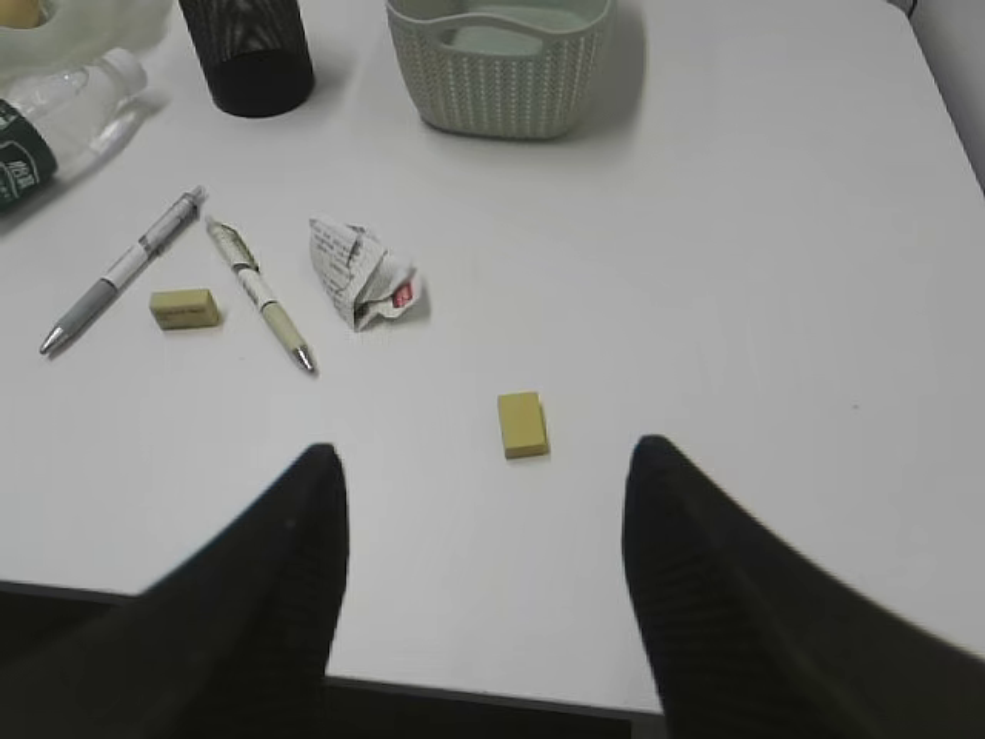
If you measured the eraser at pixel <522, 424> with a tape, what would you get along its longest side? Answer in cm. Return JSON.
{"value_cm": 3.4}
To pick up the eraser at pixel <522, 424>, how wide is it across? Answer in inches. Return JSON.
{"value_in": 0.9}
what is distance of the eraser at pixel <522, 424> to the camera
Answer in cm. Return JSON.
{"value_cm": 37.9}
